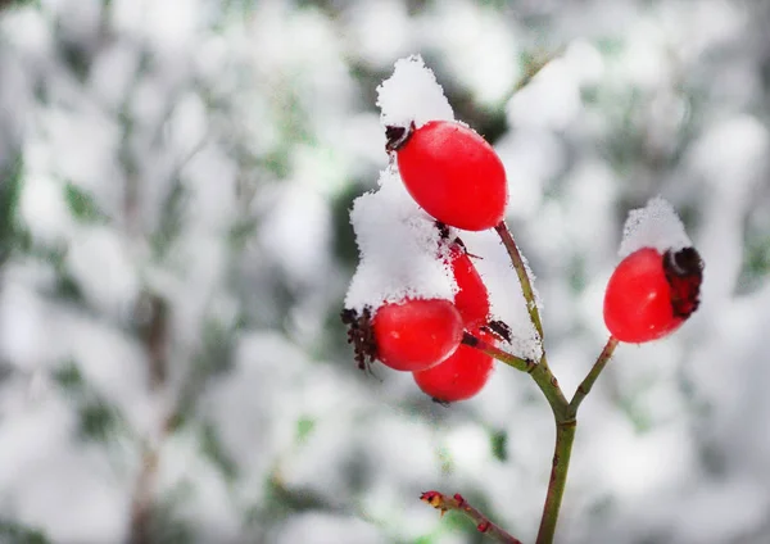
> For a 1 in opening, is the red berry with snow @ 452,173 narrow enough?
Yes
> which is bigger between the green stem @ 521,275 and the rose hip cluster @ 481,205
The rose hip cluster
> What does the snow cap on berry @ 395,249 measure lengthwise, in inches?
Roughly 0.7 in
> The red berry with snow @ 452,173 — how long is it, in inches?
Roughly 0.8 in
